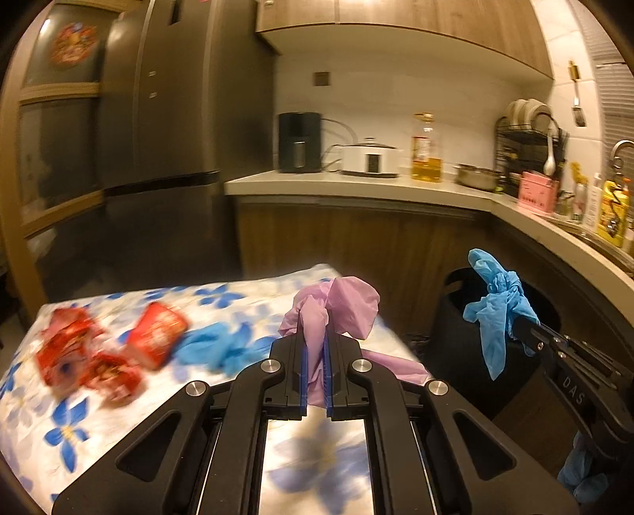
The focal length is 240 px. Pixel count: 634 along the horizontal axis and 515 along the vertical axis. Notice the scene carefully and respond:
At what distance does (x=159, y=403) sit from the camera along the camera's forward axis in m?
0.202

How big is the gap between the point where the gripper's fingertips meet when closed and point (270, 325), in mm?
253

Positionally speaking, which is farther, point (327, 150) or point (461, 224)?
point (327, 150)

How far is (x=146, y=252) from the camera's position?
896mm

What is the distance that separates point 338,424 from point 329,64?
1506 millimetres

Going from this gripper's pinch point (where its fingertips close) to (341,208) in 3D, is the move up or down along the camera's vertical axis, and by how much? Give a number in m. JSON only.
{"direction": "up", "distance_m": 0.209}

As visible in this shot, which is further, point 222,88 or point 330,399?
point 222,88

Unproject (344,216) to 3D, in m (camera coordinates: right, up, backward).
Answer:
(0.101, 0.150, -0.838)

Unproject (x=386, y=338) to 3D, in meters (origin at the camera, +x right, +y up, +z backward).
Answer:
(0.108, -0.121, -0.352)

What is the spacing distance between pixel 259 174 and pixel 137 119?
618 millimetres

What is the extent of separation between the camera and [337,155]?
1179 mm

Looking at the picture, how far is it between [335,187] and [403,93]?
2.716ft

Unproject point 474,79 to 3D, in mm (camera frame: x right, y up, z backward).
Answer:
(928, 1053, -900)

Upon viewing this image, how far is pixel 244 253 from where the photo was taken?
97.2 centimetres

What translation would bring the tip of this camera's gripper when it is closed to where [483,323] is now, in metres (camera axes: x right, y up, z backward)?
(0.138, -0.017, -0.031)

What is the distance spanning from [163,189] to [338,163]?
2.775ft

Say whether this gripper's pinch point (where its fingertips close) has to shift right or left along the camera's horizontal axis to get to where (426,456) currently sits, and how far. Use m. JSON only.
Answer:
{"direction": "right", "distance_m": 0.033}

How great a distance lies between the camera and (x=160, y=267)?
0.912 metres

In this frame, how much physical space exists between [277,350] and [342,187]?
29.76 inches

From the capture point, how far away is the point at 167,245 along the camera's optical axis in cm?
85.7

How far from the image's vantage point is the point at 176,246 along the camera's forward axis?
85.2cm

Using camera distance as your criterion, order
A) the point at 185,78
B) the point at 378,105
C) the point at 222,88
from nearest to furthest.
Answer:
1. the point at 185,78
2. the point at 222,88
3. the point at 378,105

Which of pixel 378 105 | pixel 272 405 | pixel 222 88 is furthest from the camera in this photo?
pixel 378 105

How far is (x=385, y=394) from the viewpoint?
0.064 metres

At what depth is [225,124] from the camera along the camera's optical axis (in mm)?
760

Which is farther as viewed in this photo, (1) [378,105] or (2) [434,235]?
(1) [378,105]

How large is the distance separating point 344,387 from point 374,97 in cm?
140.7
